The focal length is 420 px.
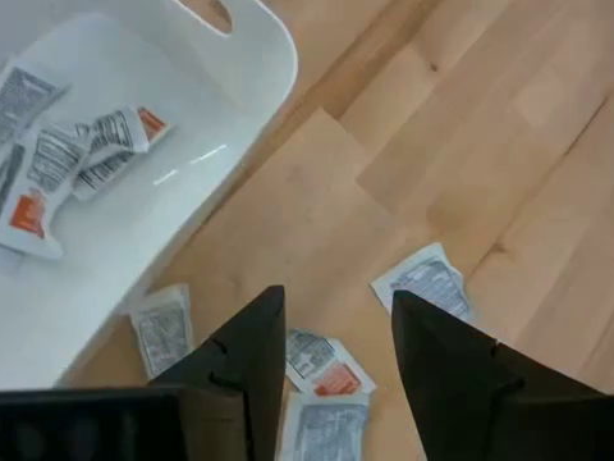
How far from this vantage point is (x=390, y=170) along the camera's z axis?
24.4cm

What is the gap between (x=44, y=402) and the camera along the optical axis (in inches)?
1.38

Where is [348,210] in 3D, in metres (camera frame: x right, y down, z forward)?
(0.023, -0.011, 0.235)

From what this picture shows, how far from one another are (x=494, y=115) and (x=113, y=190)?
0.230m

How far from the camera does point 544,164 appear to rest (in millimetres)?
266

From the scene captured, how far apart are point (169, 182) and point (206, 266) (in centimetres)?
4.7

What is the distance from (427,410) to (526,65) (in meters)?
0.272

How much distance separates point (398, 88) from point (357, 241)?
0.099 metres

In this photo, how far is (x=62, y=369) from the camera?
189 mm

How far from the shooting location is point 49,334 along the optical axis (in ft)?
0.622

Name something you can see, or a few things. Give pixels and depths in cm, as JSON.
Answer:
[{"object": "white dish", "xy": [239, 115], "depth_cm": 22.0}, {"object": "loose packets", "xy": [322, 372], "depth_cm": 21.4}]

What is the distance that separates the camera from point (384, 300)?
0.754ft

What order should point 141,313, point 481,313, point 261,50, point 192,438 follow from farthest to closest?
1. point 481,313
2. point 141,313
3. point 261,50
4. point 192,438

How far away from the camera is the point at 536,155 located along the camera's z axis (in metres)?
0.266

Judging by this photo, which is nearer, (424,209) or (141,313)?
(141,313)

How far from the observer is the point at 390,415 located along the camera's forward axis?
0.220m

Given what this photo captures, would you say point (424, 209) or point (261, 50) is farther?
point (424, 209)

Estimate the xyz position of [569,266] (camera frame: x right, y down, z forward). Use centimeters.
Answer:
(16.5, 2.3, 25.8)
